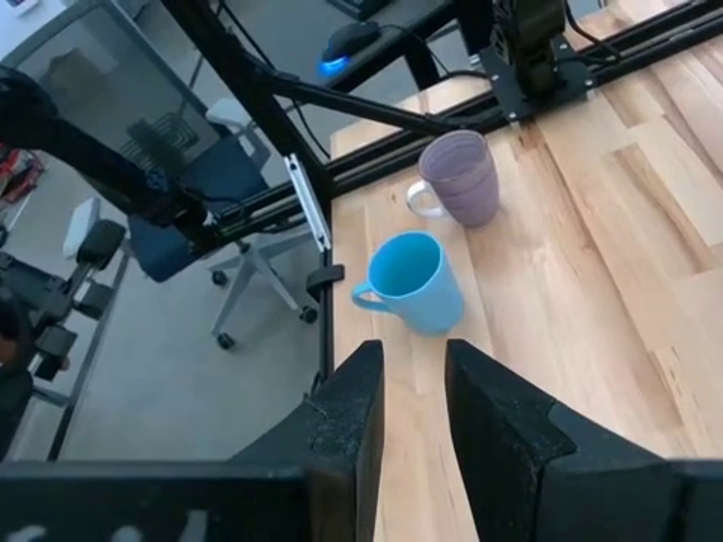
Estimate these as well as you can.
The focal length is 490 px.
### Is the light purple mug at pixel (458, 172) narrower than 7 inches or not? True or false?
True

### Given a 3 inches finger opening, is the blue mug at pixel (428, 298) too wide? True or false?
True

### camera frame: the location of the blue mug at pixel (428, 298) relative to the light purple mug at pixel (458, 172), as left/right, up/down, forward/back distances? (Unit: inches) Round it. Use signs: + is right and up and forward.
(-2, -6, -4)

### Which way, up or down in the image, would the handle at pixel (422, 187) have to slide to end up at the blue mug at pixel (428, 298)?
down

